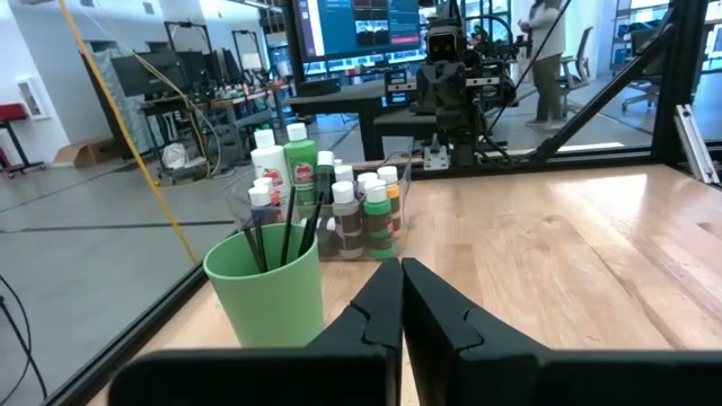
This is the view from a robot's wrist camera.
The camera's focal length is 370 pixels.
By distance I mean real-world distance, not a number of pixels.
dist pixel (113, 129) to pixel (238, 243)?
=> 634.0 centimeters
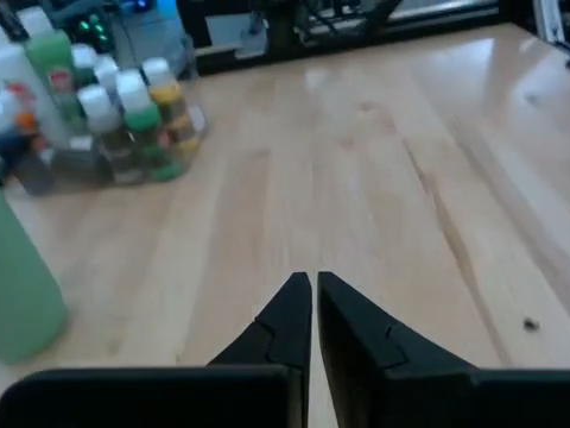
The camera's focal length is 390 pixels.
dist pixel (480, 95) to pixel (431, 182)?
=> 17.6 centimeters
